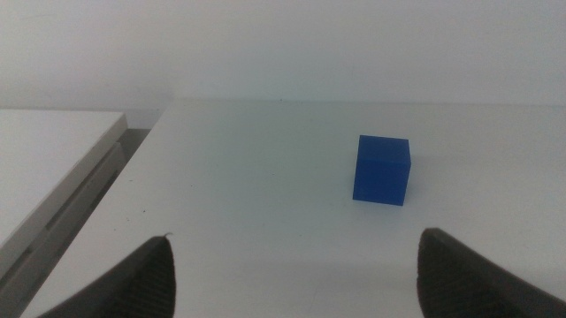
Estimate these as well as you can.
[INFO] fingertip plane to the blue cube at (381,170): 25cm
